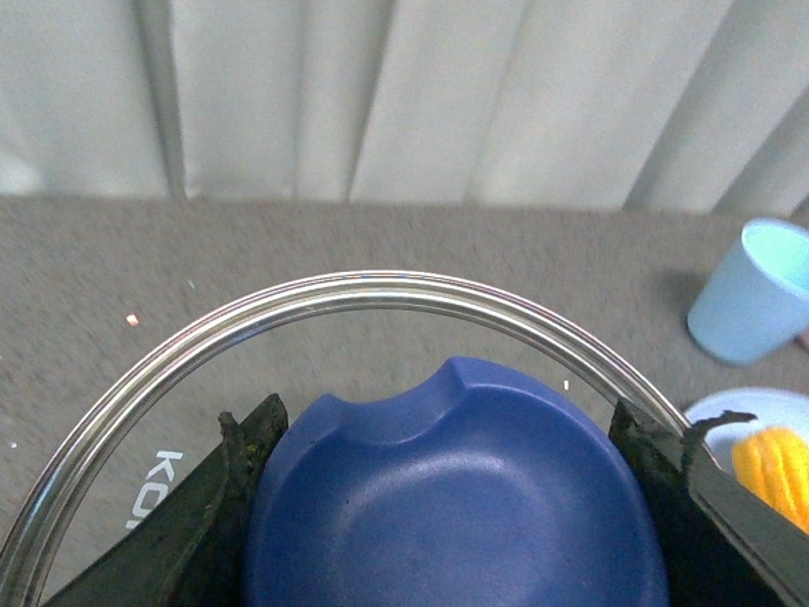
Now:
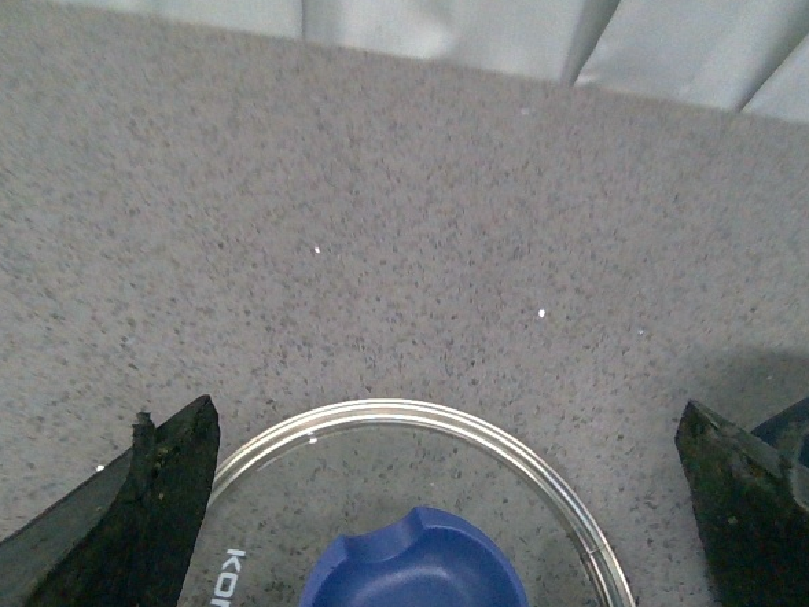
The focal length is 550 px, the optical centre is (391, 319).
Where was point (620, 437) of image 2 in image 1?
hidden
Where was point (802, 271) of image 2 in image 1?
[363, 356]
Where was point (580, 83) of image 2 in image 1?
[189, 196]
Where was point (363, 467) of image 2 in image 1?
out of view
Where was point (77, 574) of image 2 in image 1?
on the gripper
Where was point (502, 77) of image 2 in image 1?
[105, 201]
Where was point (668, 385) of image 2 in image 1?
hidden
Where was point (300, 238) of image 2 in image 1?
out of view
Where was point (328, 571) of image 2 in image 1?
moved
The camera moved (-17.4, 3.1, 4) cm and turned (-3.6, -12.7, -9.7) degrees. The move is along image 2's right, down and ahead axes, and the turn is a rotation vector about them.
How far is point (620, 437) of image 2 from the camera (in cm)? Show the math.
Same point in image 1: hidden, so can't triangulate
Depth by eye ≈ 23.3 cm
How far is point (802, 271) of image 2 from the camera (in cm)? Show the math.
Same point in image 1: (363, 356)
Lens distortion: small
Corrected for the turn = (363, 356) rotated by (3.6, 12.7, 9.7) degrees = (482, 327)
Shift in x = 482 - 802 = -320 px
Pixels from centre = 482 - 391 = 91 px
Depth = (focal length · move right - pixels from centre · move ahead) / shift = (550 · (-17.4) - 91 · 4) / (-320) = (-9570 - 364) / (-320) = -9934 / (-320) = 31.0 cm
